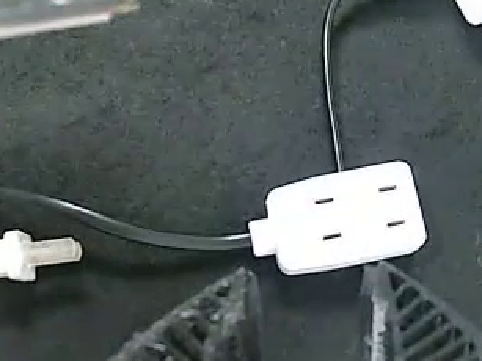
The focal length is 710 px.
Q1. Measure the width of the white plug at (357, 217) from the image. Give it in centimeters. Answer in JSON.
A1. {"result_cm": 3.1}

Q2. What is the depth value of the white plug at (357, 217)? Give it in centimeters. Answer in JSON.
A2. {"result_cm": 23.5}

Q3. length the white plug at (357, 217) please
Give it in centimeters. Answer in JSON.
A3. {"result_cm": 5.7}

